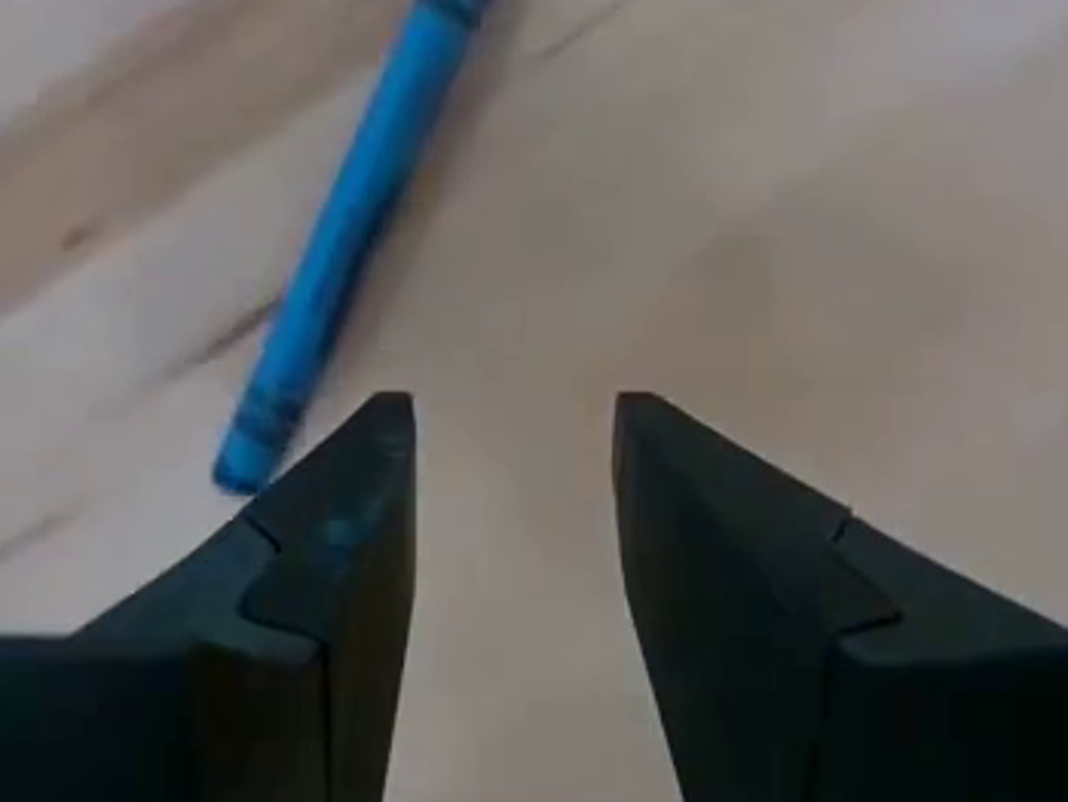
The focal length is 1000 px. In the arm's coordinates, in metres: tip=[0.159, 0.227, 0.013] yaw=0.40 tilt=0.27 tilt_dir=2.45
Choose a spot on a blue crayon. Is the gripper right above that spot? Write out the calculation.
Blue crayon: at (365, 172)
Going straight down, the gripper lands at: (535, 390)
Error right in the picture ≈ -0.021 m
Error up in the picture ≈ 0.030 m
Picture right, in the arm's axes = (cos(yaw), sin(yaw)) = (cos(0.40), sin(0.40)) = (0.921, 0.389)
Picture up, in the arm's axes = (-sin(yaw), cos(yaw)) = (-0.389, 0.921)
Move = error right * picture right + error up * picture up = -0.021 * (0.921, 0.389) + 0.030 * (-0.389, 0.921) = (-0.031, 0.019) m
Target = tip + move = (0.159, 0.227) + (-0.031, 0.019) = (0.128, 0.246) m
Length of the move = sqrt((-0.031)^2 + 0.019^2) = 0.036 m
Lined up (within 0.02 m)? 0.036 >= 0.02, so no
